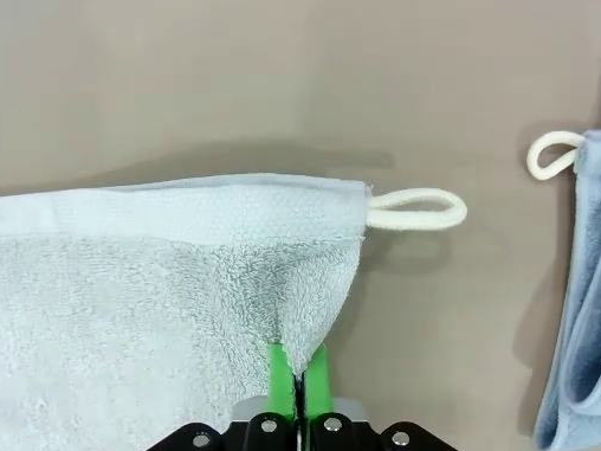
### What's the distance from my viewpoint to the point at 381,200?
Around 157 millimetres.

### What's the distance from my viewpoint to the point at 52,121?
Around 159 millimetres.

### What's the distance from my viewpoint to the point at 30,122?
Around 159 millimetres.

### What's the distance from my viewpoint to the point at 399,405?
Around 188 millimetres.

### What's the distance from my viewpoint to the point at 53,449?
Around 169 millimetres.

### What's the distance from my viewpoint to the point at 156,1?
Around 152 millimetres.

